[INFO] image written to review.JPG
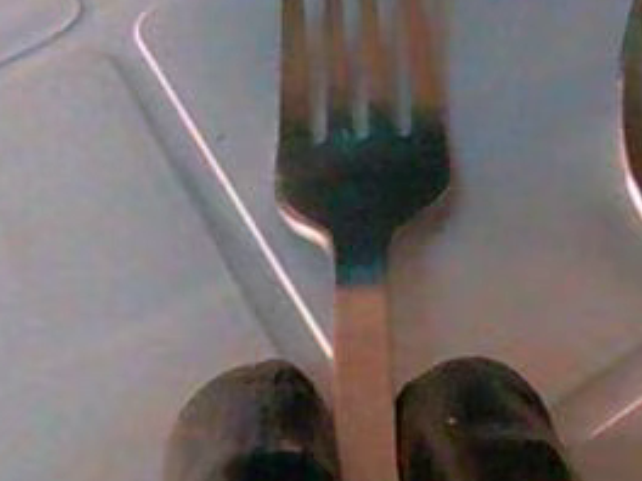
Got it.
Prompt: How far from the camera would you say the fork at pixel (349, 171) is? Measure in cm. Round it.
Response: Approx. 13 cm.

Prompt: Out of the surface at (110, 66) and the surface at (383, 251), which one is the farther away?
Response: The surface at (110, 66).

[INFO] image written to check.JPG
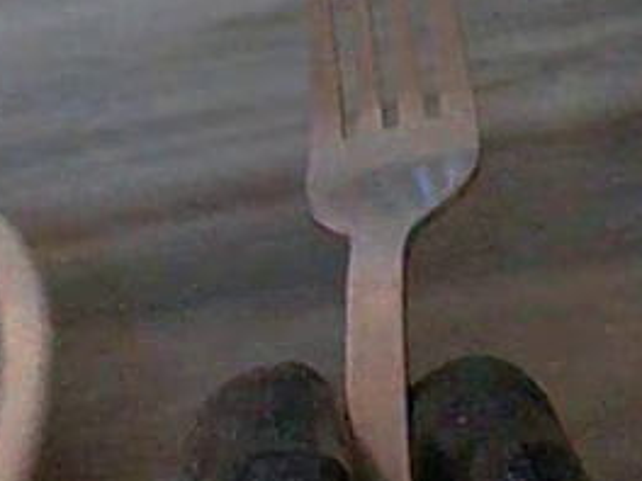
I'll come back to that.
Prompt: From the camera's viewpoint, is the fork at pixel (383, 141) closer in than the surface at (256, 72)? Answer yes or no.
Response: Yes.

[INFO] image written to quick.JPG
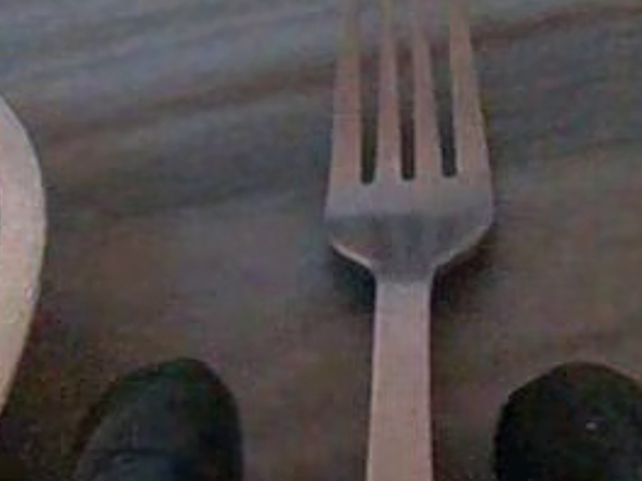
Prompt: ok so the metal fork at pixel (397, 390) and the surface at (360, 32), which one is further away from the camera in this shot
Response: The surface at (360, 32).

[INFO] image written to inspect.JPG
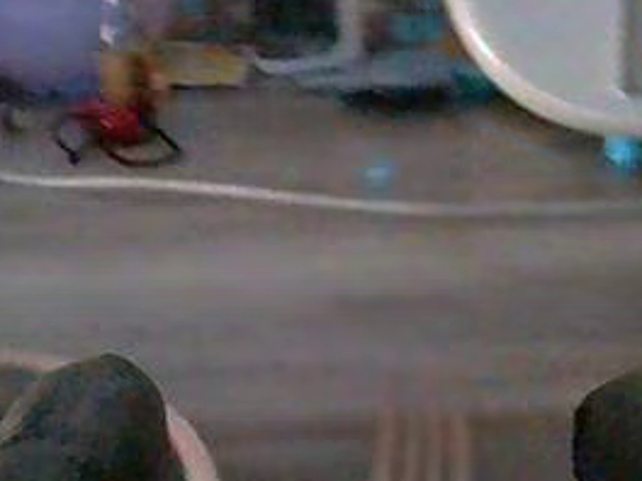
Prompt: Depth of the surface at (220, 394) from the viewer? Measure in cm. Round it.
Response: Approx. 26 cm.

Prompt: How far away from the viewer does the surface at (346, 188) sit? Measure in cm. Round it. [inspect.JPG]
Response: Approx. 42 cm.

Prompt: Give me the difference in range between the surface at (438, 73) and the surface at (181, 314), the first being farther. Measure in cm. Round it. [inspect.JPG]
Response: Approx. 21 cm.

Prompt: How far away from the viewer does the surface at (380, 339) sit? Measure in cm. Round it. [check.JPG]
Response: Approx. 12 cm.

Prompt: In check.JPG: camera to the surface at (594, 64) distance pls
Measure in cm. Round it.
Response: Approx. 20 cm.

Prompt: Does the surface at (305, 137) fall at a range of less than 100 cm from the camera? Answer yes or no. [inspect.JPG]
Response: Yes.

